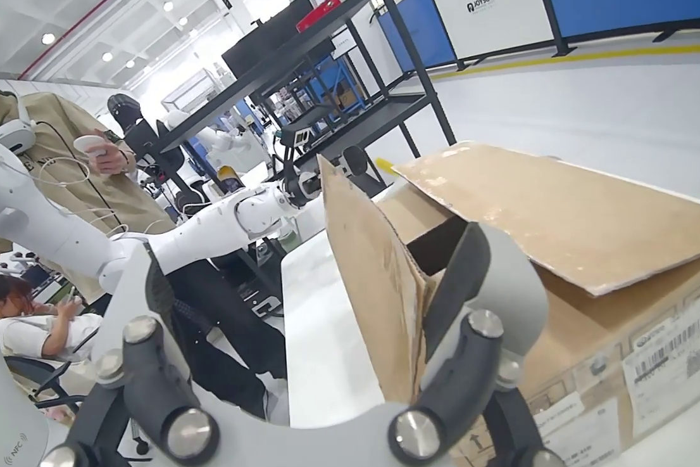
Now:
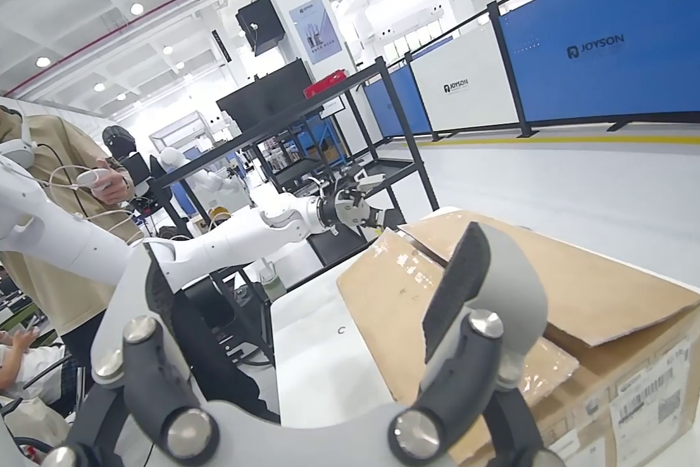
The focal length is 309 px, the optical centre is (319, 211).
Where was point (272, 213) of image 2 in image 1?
moved
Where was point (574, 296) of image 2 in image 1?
[585, 232]
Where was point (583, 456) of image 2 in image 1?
[590, 419]
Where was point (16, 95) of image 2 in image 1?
[29, 76]
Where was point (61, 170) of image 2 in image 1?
[63, 146]
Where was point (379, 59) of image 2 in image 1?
out of view
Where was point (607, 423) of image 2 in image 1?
[619, 383]
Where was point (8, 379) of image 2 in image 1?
[58, 346]
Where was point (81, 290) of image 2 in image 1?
hidden
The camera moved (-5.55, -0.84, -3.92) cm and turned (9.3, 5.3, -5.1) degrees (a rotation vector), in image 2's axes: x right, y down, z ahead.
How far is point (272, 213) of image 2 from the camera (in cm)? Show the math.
In image 1: it moved, so can't triangulate
Depth by eye ≈ 64.8 cm
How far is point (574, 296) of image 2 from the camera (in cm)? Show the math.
In image 1: (585, 232)
Lens distortion: too large to triangulate
Depth by eye ≈ 24.7 cm
